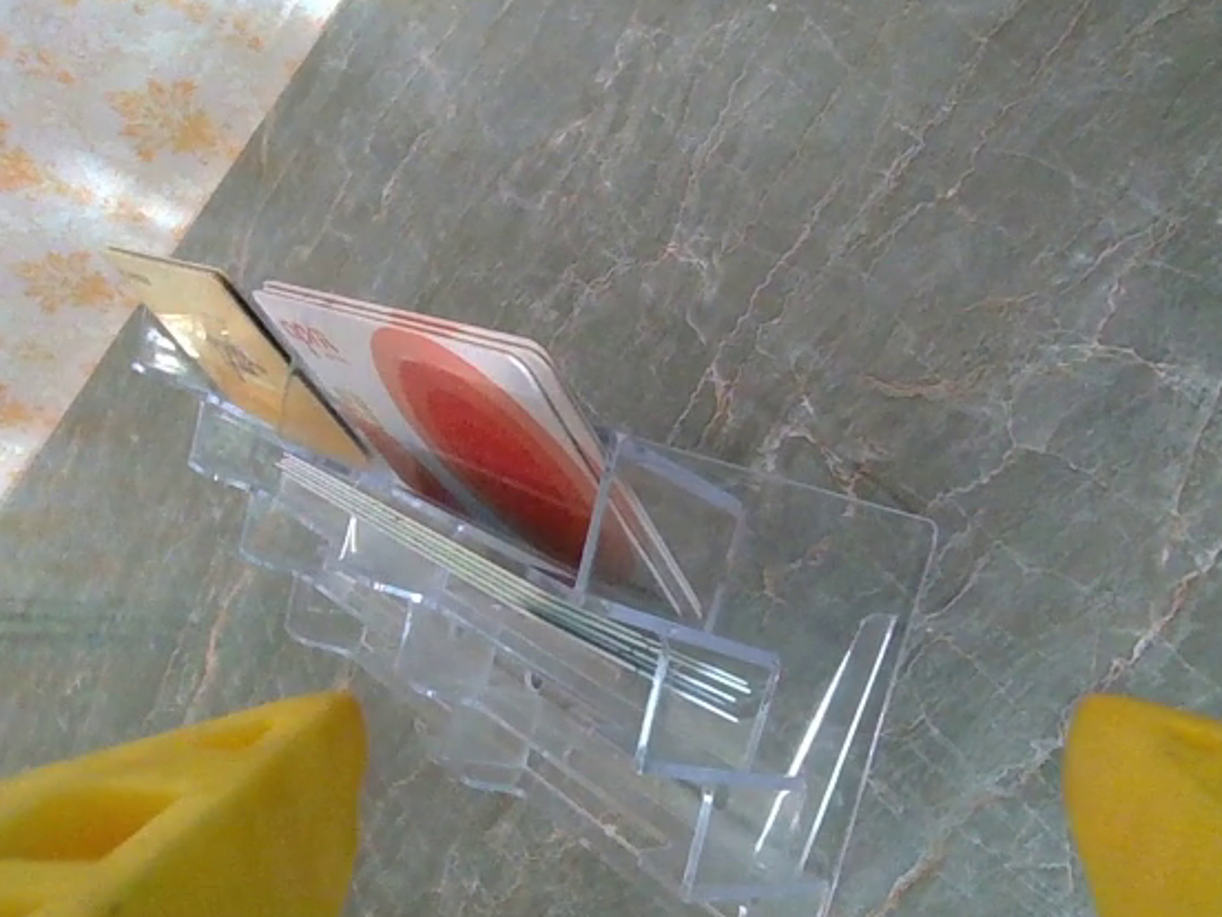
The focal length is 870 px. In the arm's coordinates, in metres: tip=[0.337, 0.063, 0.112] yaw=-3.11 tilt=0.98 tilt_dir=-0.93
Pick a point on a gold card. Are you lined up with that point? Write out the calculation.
Gold card: pixel (191, 297)
Where the gripper would land, going straight down: (1043, 708)
Offset right in the picture ≈ -0.138 m
Offset up in the picture ≈ 0.087 m
Picture right, in the arm's axes = (cos(yaw), sin(yaw)) = (cos(-3.11), sin(-3.11)) = (-1.000, -0.032)
Picture up, in the arm's axes = (-sin(yaw), cos(yaw)) = (0.032, -1.000)
Move = offset right × picture right + offset up × picture up = -0.138 × (-1.000, -0.032) + 0.087 × (0.032, -1.000) = (0.141, -0.083) m
Goal = tip + move = (0.337, 0.063) + (0.141, -0.083) = (0.478, -0.020) m
Length of the move = √(0.141² + (-0.083)²) = 0.164 m
Lined up (within 0.02 m)? 0.164 ≥ 0.02, so no
